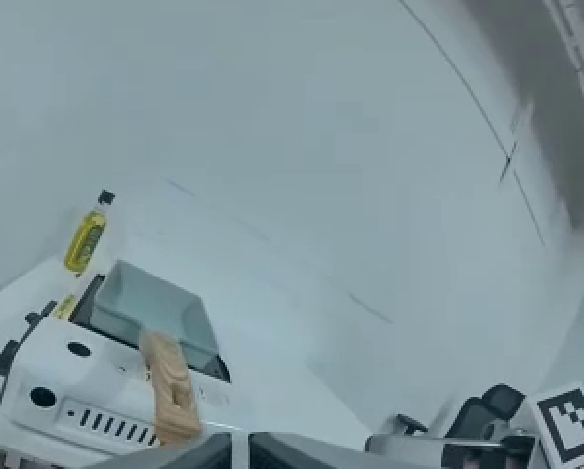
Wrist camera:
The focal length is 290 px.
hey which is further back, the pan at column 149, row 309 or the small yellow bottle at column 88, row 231 the small yellow bottle
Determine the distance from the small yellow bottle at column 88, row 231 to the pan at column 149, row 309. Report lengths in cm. 35 centimeters
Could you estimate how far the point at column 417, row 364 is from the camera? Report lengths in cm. 136 centimeters
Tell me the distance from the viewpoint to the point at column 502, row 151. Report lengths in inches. 59 inches
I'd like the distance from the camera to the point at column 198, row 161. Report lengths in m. 0.83 meters
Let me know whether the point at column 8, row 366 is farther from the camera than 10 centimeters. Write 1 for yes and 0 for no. 1
